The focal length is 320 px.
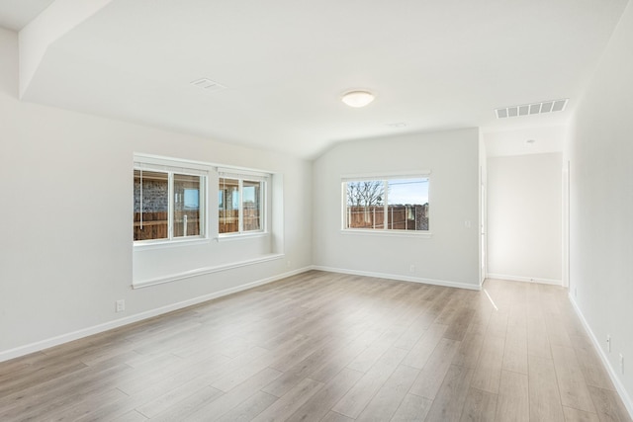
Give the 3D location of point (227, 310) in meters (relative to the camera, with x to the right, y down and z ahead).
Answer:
(-1.19, 1.34, 4.32)

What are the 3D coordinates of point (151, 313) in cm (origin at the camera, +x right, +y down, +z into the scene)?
(-210, 131, 410)

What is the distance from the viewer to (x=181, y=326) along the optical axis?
375 cm

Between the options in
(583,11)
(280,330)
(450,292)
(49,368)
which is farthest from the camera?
(450,292)

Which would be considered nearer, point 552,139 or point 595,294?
point 595,294

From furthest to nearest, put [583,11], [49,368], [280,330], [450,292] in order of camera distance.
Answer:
1. [450,292]
2. [280,330]
3. [49,368]
4. [583,11]

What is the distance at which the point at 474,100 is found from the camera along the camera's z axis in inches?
154

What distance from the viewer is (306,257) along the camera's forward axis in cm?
700

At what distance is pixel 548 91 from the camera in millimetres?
3645

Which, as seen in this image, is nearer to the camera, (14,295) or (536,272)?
(14,295)

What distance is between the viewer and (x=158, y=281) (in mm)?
4172

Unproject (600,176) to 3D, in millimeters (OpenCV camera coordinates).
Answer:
(2553, -311, 2885)

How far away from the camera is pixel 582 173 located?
149 inches

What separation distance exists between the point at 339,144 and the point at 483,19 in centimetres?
452

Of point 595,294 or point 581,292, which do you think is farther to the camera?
point 581,292

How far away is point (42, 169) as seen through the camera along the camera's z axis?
3.18 m

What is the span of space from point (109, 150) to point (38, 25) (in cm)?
134

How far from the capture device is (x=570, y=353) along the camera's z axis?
3.06m

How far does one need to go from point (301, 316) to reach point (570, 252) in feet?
13.7

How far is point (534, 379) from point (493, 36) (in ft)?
8.95

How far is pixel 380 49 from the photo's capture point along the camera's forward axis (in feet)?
8.71

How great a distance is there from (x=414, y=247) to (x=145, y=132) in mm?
4695

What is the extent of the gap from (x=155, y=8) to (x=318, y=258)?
18.6 ft
